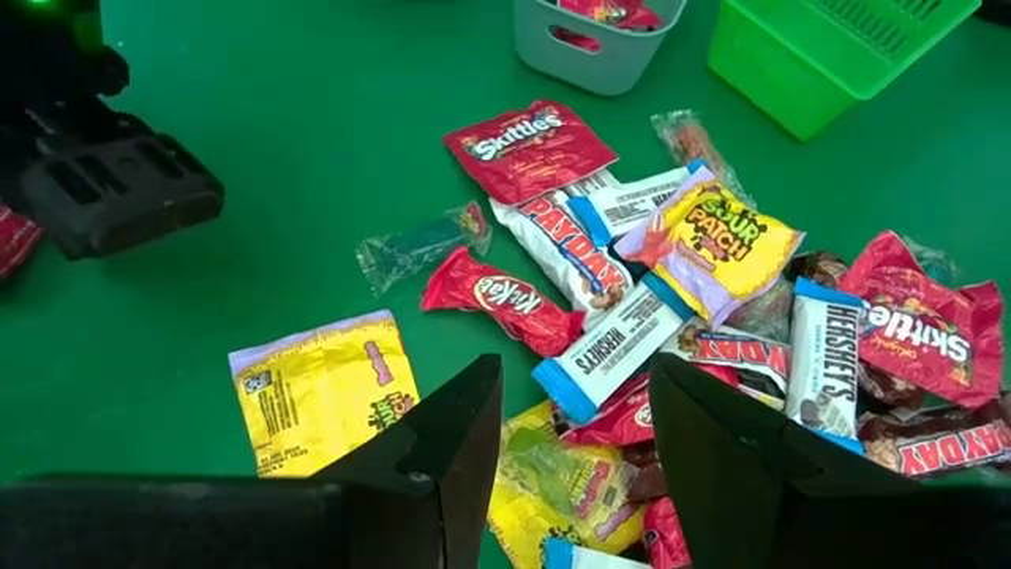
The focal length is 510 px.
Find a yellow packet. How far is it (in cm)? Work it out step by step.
Position in the image: (324, 381)
Edge pixels: (246, 420), (411, 372)
Apparent span = √((411 - 246)² + (420 - 372)²) = 172 px
Actual span ≈ 7.8 cm
Depth = focal length × actual span / apparent span = 510 × 7.8 / 172 = 23.1 cm
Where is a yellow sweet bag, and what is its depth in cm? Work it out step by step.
Position in the image: (714, 247)
Edge pixels: (661, 205), (768, 287)
Apparent span = √((768 - 661)² + (287 - 205)²) = 135 px
Actual span ≈ 7.1 cm
Depth = focal length × actual span / apparent span = 510 × 7.1 / 135 = 26.8 cm
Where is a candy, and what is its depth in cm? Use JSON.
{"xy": [528, 150], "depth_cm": 30.6}
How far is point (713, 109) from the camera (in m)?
0.347
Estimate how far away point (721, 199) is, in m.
0.282
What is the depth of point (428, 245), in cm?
28.1
